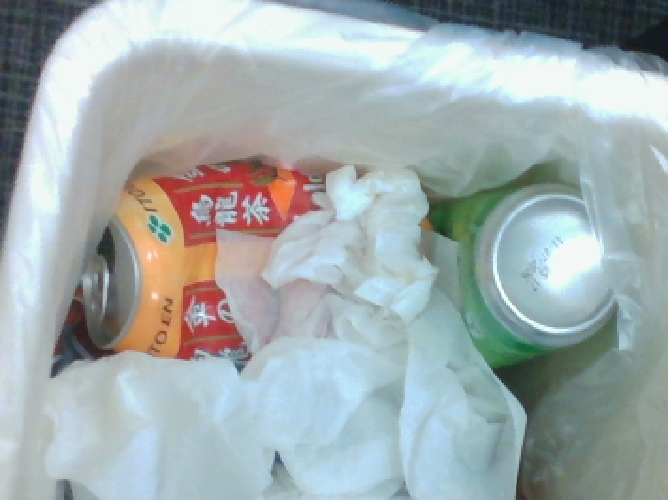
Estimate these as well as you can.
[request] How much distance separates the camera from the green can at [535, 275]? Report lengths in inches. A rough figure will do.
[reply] 17
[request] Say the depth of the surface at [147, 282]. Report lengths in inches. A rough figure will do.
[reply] 17
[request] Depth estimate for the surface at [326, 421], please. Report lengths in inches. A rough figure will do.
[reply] 17
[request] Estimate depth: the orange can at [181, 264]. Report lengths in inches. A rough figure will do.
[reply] 17
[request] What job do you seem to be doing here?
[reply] Possibly sorting or throwing away trash
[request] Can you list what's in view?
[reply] Two drink cans, crumpled tissues, a white bin with a plastic liner
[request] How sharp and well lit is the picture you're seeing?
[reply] Bright but slightly blurry, with washed-out highlights
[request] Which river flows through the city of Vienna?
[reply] The Danube
